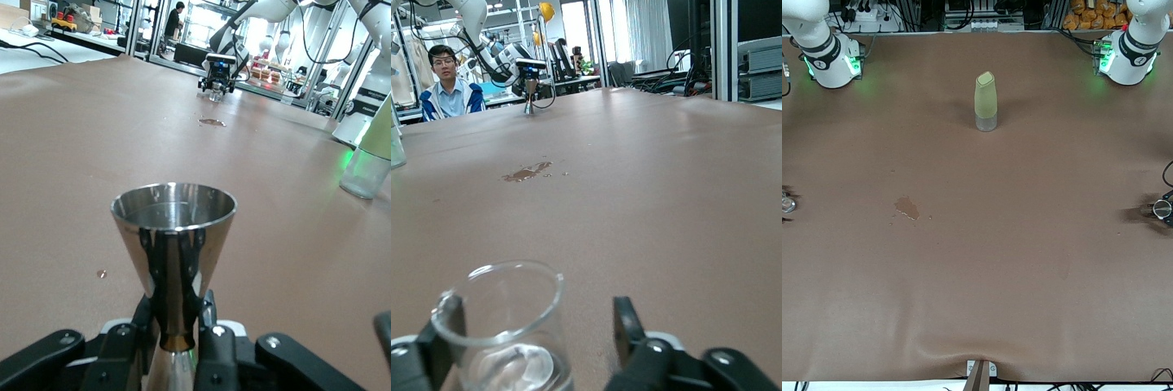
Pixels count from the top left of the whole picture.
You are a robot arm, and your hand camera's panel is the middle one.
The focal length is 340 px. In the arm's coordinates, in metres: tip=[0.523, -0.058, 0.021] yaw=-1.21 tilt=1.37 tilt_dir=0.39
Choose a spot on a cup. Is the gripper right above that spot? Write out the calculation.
Cup: at (502, 327)
Where the gripper would land: (547, 345)
Offset right in the image ~ -0.028 m
Offset up in the image ~ 0.023 m
Image right, in the arm's axes = (cos(yaw), sin(yaw)) = (cos(-1.21), sin(-1.21)) = (0.353, -0.936)
Image up, in the arm's axes = (-sin(yaw), cos(yaw)) = (0.936, 0.353)
Move = offset right * image right + offset up * image up = -0.028 * (0.353, -0.936) + 0.023 * (0.936, 0.353) = (0.012, 0.034) m
Target = tip + move = (0.523, -0.058) + (0.012, 0.034) = (0.535, -0.024) m
Distance to move = sqrt(0.012**2 + 0.034**2) = 0.036 m
Lined up (within 0.02 m)? 0.036 >= 0.02, so no
